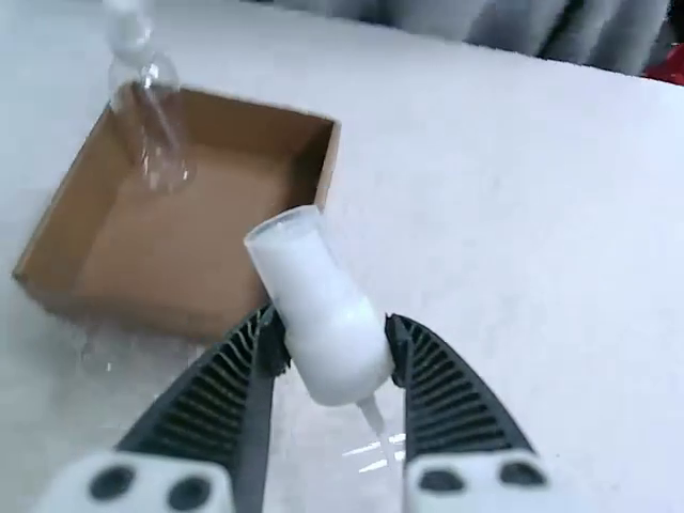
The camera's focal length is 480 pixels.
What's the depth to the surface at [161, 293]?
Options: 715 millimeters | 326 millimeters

326 millimeters

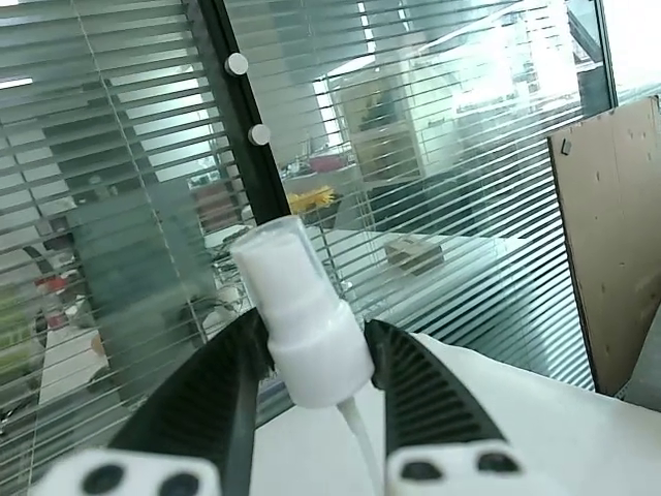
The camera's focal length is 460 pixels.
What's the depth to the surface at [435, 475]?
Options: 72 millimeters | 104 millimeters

72 millimeters

